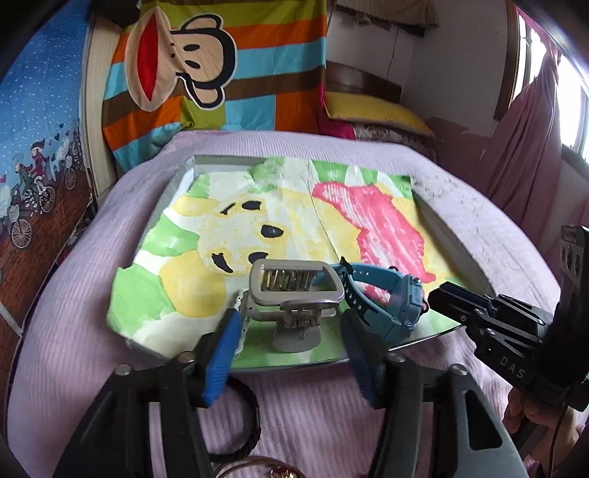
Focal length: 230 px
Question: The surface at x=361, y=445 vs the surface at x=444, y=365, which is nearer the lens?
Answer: The surface at x=361, y=445.

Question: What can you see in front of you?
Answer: A tray with a cartoon picture on it sits on a lilac cloth, holding a metal object and a blue strapped item, with black gripper jaws in front and a striped cartoon blanket behind.

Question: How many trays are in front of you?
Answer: There is one tray.

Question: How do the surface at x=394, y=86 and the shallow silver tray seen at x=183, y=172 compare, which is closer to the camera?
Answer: The shallow silver tray seen at x=183, y=172.

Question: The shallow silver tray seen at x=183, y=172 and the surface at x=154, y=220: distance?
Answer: 9.7 cm.

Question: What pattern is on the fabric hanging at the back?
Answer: Colourful stripes with a cartoon monkey face

